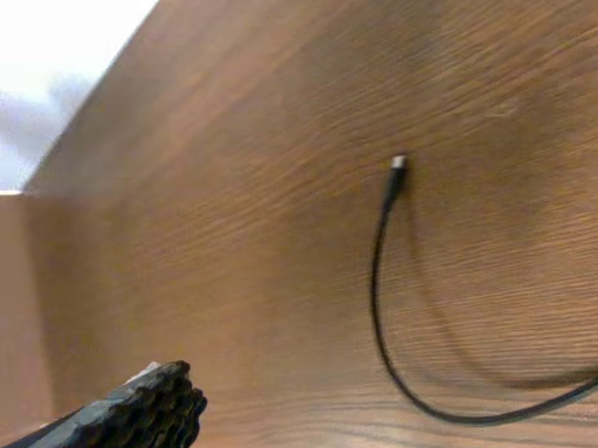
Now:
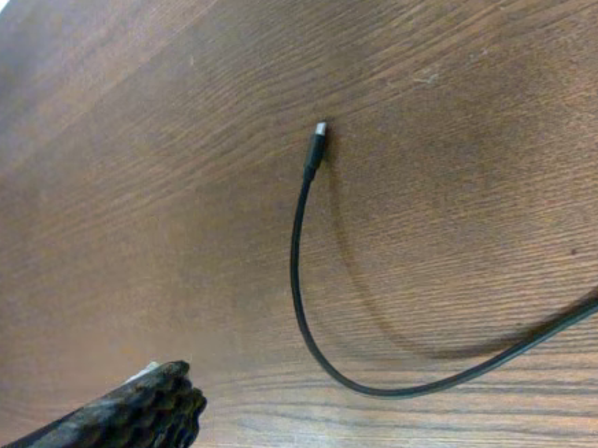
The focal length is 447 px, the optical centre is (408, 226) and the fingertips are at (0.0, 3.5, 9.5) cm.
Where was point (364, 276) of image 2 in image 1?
[441, 303]
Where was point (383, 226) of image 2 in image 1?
[459, 256]
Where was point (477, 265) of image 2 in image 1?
[556, 296]
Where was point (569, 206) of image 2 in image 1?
out of view
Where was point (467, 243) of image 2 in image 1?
[545, 274]
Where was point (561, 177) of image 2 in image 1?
out of view
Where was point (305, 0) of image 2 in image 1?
[383, 40]
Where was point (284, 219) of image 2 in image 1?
[362, 247]
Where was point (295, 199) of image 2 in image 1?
[373, 227]
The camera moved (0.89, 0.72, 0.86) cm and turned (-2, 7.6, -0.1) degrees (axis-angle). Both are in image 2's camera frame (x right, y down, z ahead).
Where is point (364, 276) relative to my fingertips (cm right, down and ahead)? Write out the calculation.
Match in image 1: (441, 303)
Lens distortion: small, but the parallax is too slight for a reliable depth
Depth by eye ≈ 24.1 cm
Right of the camera = (x − centre x) × depth / focal length = (364 − 408) × 24.1 / 447 = -2.4 cm
Down from the camera = (y − centre y) × depth / focal length = (276 − 226) × 24.1 / 447 = 2.7 cm
From the fingertips = (right, down, depth) − fingertips = (-2.4, 2.7, 24.1) − (0.0, 3.5, 9.5) = (-2.4, -0.8, 14.6) cm
Is that point where the fingertips would close? no
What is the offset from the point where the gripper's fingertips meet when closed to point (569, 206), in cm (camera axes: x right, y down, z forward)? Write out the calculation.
Match in image 1: out of view, so can't triangulate
Depth by eye ≈ 18.3 cm
Right of the camera = (x − centre x) × depth / focal length = (569 − 408) × 18.3 / 447 = 6.6 cm
Down from the camera = (y − centre y) × depth / focal length = (206 − 226) × 18.3 / 447 = -0.8 cm
From the fingertips = (right, down, depth) − fingertips = (6.6, -0.8, 18.3) − (0.0, 3.5, 9.5) = (6.6, -4.3, 8.8) cm
Is that point where the fingertips would close? no
